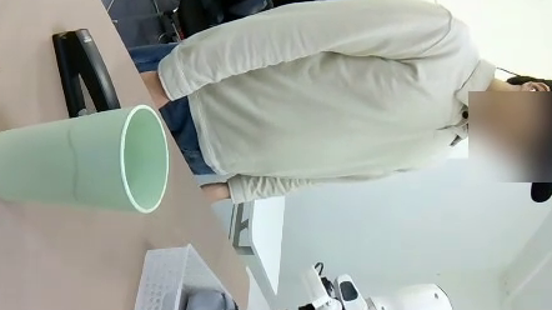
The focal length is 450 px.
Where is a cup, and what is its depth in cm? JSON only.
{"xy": [80, 158], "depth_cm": 33.3}
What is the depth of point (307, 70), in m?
0.814
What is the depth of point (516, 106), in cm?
74.7
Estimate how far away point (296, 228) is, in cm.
390.5
